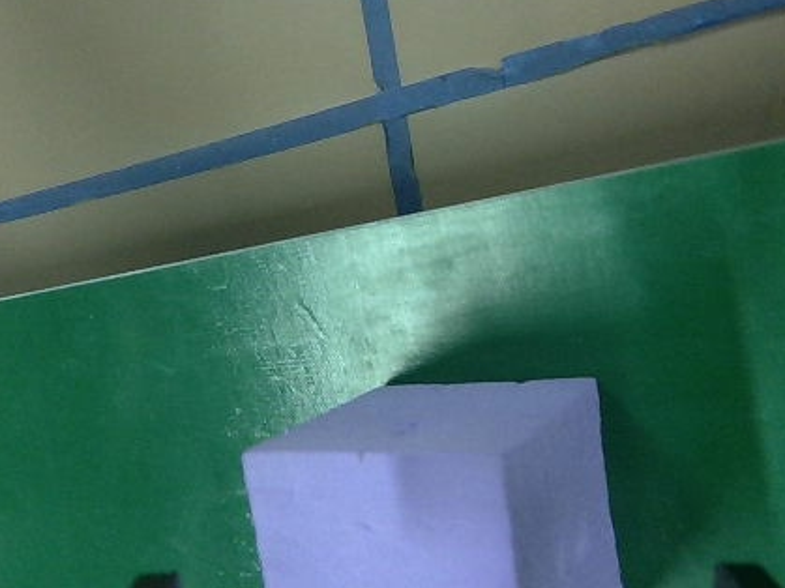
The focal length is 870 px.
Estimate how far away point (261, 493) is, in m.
0.18
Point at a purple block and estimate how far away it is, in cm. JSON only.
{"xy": [435, 525], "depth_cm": 16.2}
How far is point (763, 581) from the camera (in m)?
0.14
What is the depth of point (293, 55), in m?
0.32
